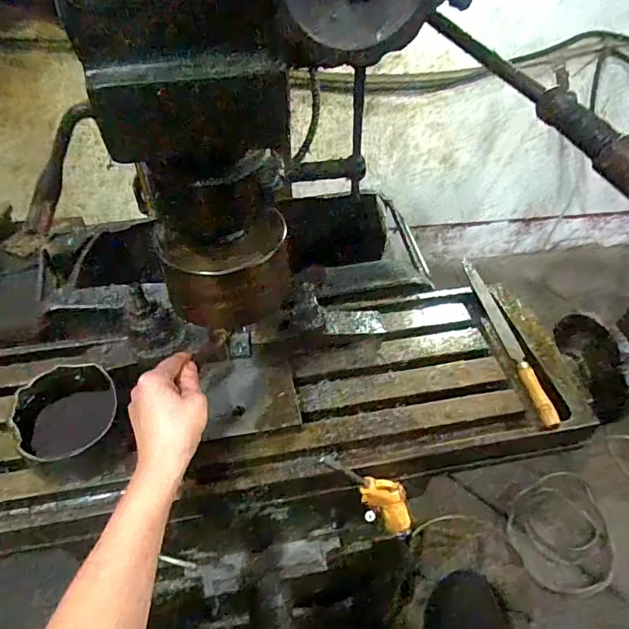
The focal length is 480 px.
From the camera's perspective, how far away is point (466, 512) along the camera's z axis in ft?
4.595

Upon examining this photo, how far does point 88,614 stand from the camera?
30.6 centimetres

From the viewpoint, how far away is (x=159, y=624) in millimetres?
571

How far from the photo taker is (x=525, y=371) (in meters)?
0.578

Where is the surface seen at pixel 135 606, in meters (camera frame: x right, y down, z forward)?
(-0.122, 0.199, 0.327)

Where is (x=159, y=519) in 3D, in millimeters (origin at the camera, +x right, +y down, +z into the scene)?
(-119, 156, 368)

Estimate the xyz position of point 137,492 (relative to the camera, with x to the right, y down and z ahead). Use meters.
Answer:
(-0.136, 0.136, 0.368)

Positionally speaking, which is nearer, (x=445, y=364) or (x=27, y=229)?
(x=445, y=364)

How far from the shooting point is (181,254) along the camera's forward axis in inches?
17.26

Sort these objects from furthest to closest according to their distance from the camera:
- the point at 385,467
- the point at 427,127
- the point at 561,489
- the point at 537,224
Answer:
1. the point at 537,224
2. the point at 427,127
3. the point at 561,489
4. the point at 385,467

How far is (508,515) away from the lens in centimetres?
136.6

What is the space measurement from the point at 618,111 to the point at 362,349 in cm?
184.2

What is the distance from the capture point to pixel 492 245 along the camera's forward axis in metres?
2.104

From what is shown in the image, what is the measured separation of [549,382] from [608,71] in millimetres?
1709

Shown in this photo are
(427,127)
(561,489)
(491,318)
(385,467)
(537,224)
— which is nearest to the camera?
(385,467)

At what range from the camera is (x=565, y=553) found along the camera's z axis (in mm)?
1297

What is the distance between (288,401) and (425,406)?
0.521ft

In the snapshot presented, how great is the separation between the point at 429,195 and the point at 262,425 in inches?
62.11

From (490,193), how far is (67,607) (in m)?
1.868

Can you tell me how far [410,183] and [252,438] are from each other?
60.24 inches

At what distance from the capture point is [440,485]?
4.704 feet

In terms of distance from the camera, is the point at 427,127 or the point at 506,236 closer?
the point at 427,127

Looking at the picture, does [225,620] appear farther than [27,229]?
No
